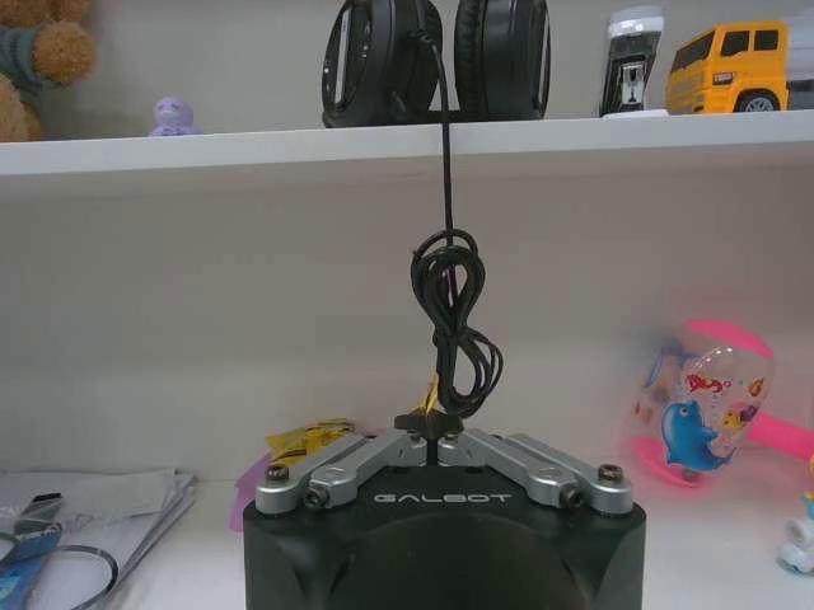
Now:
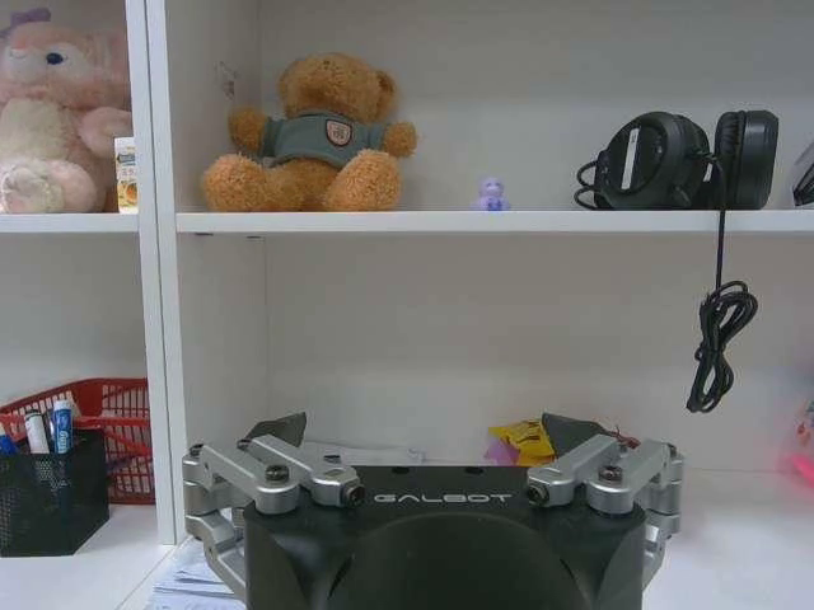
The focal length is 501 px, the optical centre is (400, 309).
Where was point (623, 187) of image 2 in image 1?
[337, 99]
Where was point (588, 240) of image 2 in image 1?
[373, 190]
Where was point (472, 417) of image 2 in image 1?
[252, 424]
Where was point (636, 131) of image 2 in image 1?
[347, 14]
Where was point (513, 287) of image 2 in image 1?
[284, 256]
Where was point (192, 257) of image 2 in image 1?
out of view
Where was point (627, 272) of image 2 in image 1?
[426, 228]
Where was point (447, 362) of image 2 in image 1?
[211, 358]
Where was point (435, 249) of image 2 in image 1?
[177, 211]
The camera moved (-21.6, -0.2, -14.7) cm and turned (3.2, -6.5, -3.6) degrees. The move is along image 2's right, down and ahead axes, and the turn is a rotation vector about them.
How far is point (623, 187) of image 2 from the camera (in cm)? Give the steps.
Match in image 1: (337, 99)
Lens distortion: small
Without the rotation = (337, 99) rotated by (-3.2, 6.5, 3.6) degrees = (407, 131)
Shift in x = 407 - 623 = -216 px
Pixels from centre = 407 - 400 = 7 px
Depth = (focal length * move right - pixels from centre * move ahead) / shift = (501 * (-21.6) - 7 * (-14.7)) / (-216) = (-10821.6 - (-102.9)) / (-216) = -10718.7 / (-216) = 49.6 cm
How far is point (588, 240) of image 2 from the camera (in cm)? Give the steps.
Match in image 1: (373, 190)
Lens distortion: small
Without the rotation = (373, 190) rotated by (-3.2, 6.5, 3.6) degrees = (436, 219)
Shift in x = 436 - 588 = -152 px
Pixels from centre = 436 - 400 = 36 px
Depth = (focal length * move right - pixels from centre * move ahead) / shift = (501 * (-21.6) - 36 * (-14.7)) / (-152) = (-10821.6 - (-529.2)) / (-152) = -10292.4 / (-152) = 67.7 cm
